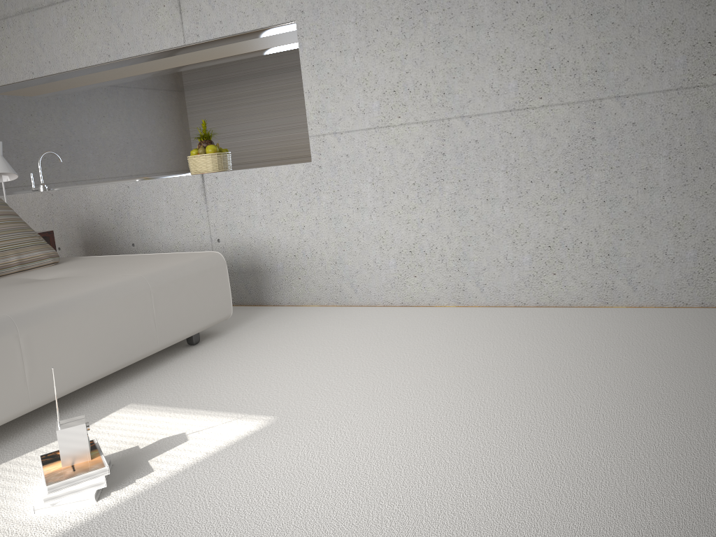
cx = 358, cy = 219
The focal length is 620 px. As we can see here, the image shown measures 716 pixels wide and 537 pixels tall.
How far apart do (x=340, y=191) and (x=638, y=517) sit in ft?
9.42

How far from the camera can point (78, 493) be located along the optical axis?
6.54 feet

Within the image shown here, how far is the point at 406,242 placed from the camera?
4.04 meters

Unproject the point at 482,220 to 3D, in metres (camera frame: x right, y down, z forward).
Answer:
(0.77, 0.01, 3.81)

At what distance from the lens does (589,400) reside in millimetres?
2358

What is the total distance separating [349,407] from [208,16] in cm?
310

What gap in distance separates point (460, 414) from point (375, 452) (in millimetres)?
409

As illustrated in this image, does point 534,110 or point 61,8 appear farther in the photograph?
point 61,8

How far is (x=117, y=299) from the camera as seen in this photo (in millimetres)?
3071

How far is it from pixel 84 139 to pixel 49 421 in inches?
231

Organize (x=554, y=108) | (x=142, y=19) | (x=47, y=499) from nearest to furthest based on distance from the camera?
(x=47, y=499)
(x=554, y=108)
(x=142, y=19)

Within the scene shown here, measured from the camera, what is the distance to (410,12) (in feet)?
12.5

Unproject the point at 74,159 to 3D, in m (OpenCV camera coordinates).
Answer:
(-3.53, -0.74, 7.69)

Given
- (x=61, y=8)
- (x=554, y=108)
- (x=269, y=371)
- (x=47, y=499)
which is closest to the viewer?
(x=47, y=499)

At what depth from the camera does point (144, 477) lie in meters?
2.13

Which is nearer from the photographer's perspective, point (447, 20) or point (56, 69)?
point (447, 20)

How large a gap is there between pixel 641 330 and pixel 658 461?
1332 millimetres

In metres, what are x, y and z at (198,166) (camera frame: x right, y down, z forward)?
(-1.28, -0.42, 4.97)

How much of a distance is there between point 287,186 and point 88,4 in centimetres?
225

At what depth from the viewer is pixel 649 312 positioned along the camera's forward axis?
337 centimetres

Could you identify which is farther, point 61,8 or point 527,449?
point 61,8

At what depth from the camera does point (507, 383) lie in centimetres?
261

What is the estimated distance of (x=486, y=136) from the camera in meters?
3.73
